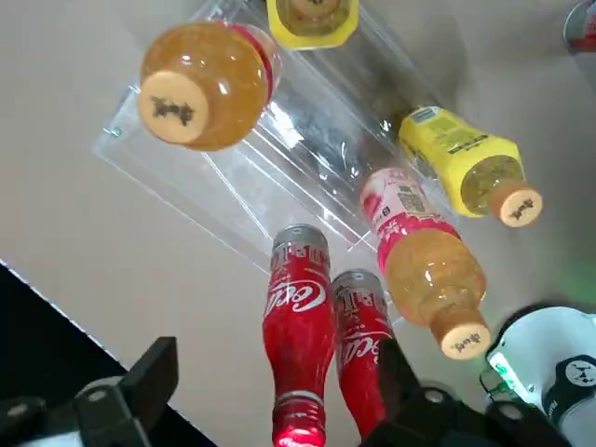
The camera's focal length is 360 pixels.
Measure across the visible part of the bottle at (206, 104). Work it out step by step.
Actual size ≈ 7.0 cm
Endpoints: (202, 150), (215, 22)
Apparent size = √((215 - 202)² + (150 - 22)²) = 129 px
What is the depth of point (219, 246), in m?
0.53
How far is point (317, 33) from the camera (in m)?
0.23
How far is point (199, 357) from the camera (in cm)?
63.4
